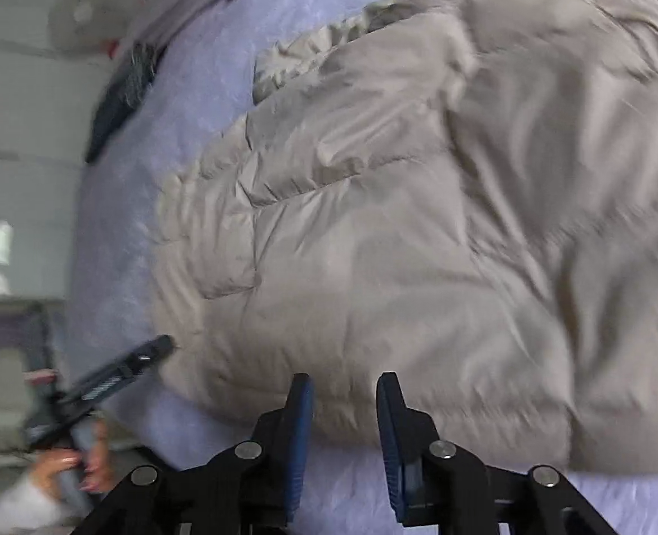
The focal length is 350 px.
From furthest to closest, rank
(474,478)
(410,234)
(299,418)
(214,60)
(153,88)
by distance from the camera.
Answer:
(153,88) → (214,60) → (410,234) → (299,418) → (474,478)

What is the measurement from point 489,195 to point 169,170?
1.685 feet

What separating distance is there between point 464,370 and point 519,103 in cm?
15.1

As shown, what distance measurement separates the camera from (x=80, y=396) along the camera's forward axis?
275 millimetres

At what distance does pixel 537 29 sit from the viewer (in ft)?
0.49

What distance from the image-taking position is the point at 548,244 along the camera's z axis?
0.15m

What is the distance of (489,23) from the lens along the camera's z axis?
0.547ft

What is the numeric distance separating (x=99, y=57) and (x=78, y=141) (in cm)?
63.4

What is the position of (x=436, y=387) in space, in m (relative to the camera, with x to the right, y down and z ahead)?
(0.056, 0.061, 0.165)

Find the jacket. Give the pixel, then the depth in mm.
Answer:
(464, 228), 179 mm

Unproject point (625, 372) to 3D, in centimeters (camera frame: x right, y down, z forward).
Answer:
(13.8, 4.6, 11.1)

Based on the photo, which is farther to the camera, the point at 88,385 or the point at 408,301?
the point at 88,385

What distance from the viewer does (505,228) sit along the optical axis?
16.5 centimetres

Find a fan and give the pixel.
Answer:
[75,20]

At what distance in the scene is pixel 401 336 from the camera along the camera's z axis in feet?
0.60

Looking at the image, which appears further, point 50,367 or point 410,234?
point 50,367

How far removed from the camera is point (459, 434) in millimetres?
155

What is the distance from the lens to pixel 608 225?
5.07 inches

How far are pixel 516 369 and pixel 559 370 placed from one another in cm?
2.3
